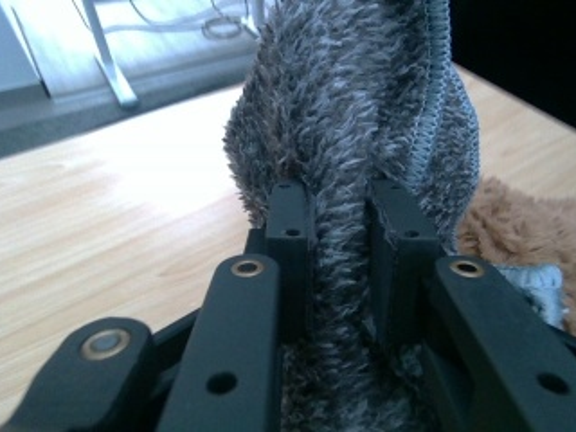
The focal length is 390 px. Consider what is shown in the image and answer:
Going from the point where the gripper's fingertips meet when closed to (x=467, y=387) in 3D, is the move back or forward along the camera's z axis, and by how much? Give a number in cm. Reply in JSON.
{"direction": "back", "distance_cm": 4.2}

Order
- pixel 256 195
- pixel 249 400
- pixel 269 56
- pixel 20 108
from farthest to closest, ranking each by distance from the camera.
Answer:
pixel 20 108 → pixel 256 195 → pixel 269 56 → pixel 249 400

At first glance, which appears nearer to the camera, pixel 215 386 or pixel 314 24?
pixel 215 386

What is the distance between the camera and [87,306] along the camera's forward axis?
11.36 inches

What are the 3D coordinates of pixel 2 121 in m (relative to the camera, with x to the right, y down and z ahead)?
(-1.028, -0.342, 1.466)

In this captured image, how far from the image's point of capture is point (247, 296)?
68mm

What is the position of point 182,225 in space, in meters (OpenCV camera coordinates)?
(-0.090, 0.009, 0.342)

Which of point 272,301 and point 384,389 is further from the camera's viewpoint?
point 384,389

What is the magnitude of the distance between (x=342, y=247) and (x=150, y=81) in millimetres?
1806

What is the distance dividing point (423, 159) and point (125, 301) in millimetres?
253

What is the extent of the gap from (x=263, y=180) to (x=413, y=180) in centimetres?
4.5

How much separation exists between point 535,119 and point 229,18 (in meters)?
2.03

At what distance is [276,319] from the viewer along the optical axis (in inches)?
2.49

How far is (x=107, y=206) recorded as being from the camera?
0.36m

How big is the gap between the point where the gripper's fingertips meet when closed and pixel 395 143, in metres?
0.03

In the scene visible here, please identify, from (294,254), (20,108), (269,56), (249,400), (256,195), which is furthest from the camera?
(20,108)

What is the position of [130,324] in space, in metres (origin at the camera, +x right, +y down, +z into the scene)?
(-0.026, 0.018, 0.066)

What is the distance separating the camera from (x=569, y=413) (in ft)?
0.14

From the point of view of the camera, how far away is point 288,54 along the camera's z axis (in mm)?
103

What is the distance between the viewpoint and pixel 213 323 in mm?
62

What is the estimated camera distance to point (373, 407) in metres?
0.10

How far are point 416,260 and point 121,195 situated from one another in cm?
33.7

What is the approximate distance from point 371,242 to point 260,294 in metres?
0.04

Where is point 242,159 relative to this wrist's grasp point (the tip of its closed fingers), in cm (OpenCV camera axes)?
(-2.6, -1.4, 1.9)

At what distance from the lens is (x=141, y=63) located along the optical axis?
1.81m

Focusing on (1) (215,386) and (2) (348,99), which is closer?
(1) (215,386)

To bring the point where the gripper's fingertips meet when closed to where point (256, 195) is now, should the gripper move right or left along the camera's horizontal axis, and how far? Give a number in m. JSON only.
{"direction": "left", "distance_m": 0.021}
